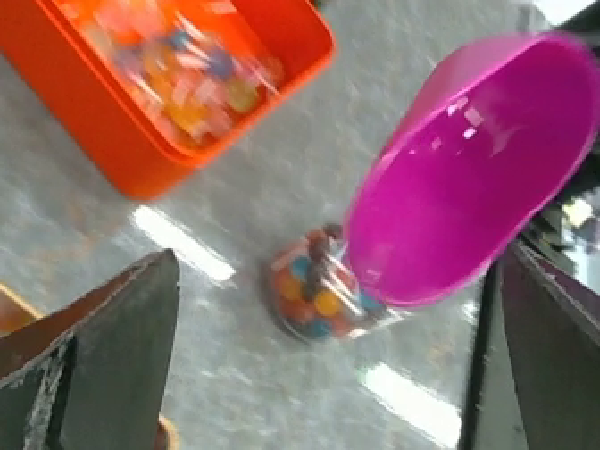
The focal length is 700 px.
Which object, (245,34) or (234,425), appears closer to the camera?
(234,425)

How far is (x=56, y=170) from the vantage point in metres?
0.386

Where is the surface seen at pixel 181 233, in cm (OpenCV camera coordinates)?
(-7.0, 0.4, 42.4)

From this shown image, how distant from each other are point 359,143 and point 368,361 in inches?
6.99

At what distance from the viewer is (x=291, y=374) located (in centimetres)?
44.0

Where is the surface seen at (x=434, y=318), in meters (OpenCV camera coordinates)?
(0.105, 0.072, 0.546)

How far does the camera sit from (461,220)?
8.48 inches

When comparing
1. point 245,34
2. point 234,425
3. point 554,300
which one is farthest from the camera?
point 245,34

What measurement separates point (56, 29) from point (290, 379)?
0.240 m

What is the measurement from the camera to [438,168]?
0.231m

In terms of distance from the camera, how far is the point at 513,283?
13.6cm

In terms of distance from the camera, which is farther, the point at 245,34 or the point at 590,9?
the point at 245,34

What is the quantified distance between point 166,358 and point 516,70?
14.5cm

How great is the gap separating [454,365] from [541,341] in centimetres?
44.1

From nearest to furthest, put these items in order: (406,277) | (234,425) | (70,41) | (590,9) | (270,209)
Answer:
1. (406,277)
2. (590,9)
3. (70,41)
4. (234,425)
5. (270,209)

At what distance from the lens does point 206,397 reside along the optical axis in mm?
397

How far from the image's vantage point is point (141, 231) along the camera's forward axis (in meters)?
0.407

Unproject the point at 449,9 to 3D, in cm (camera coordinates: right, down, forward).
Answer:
(16.4, -23.7, 74.7)

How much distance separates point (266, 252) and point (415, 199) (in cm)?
25.2

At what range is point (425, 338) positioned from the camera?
1.739 feet

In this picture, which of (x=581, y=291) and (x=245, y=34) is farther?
(x=245, y=34)

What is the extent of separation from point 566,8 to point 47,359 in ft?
3.051

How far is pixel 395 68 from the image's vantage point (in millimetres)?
636
